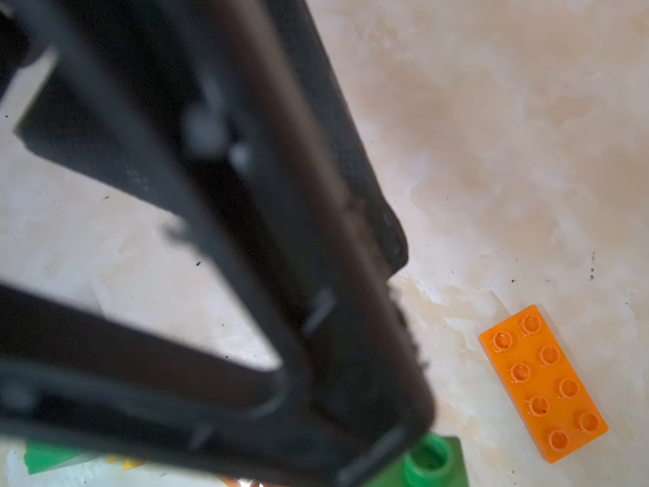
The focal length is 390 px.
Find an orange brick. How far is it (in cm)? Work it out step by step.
Position in the image: (547, 390)
Endpoints: (513, 401), (571, 367)
Apparent size = √((571 - 513)² + (401 - 367)²) = 67 px
Actual size ≈ 3.2 cm
Depth = focal length × actual size / apparent size = 390 × 3.2 / 67 = 18.6 cm
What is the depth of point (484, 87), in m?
0.237
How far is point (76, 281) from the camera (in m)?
0.237
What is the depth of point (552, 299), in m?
0.208
